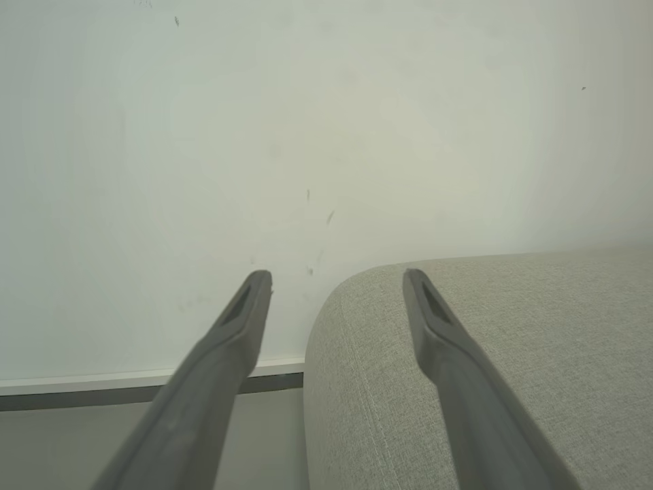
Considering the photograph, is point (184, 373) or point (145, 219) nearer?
point (184, 373)

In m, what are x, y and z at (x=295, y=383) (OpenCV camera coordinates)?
(-0.057, 0.252, 0.591)

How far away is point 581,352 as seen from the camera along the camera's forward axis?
21.2cm

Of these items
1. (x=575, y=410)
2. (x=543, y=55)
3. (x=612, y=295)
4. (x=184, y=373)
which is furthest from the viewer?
(x=543, y=55)

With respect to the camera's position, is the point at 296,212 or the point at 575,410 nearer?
the point at 575,410

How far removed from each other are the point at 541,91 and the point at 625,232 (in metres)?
0.33

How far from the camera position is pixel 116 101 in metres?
0.42

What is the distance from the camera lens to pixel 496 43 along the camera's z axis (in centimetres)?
43.1

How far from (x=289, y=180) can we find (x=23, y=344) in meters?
0.49

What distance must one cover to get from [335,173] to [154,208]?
25.1cm

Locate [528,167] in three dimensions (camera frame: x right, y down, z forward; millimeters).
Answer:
(311, -120, 499)

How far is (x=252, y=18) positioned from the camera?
40.0cm

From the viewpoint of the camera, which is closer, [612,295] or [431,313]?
[431,313]

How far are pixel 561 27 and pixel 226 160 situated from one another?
47.8 cm

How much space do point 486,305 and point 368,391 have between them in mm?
127

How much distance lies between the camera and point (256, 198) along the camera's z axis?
477mm

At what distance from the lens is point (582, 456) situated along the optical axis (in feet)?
0.48

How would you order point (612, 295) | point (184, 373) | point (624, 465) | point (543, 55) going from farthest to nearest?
1. point (543, 55)
2. point (612, 295)
3. point (624, 465)
4. point (184, 373)

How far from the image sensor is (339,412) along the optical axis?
0.23m

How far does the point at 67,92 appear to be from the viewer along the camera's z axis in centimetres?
40.8

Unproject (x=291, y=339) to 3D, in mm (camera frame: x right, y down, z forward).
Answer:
(-61, 165, 573)

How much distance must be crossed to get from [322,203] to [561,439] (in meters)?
0.39

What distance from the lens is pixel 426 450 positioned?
0.557 feet
